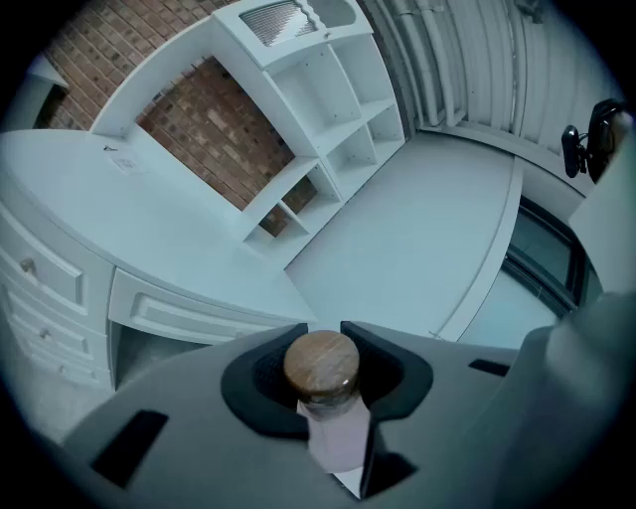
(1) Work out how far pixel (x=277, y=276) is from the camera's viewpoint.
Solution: Pixel (x=277, y=276) sits 64.7 cm from the camera.
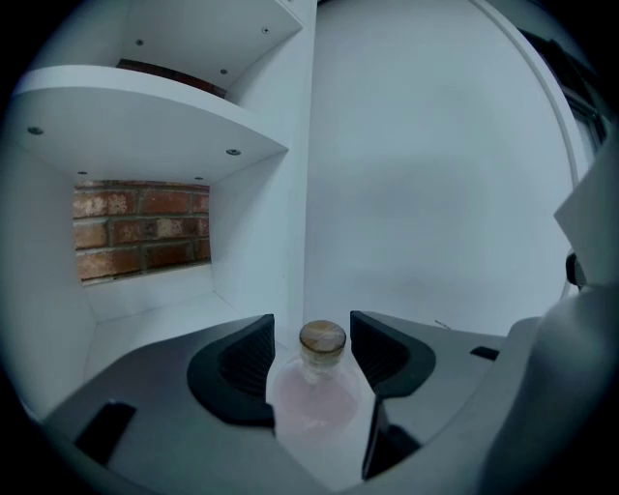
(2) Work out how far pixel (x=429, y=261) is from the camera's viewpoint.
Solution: Pixel (x=429, y=261) sits 34.3 cm from the camera.
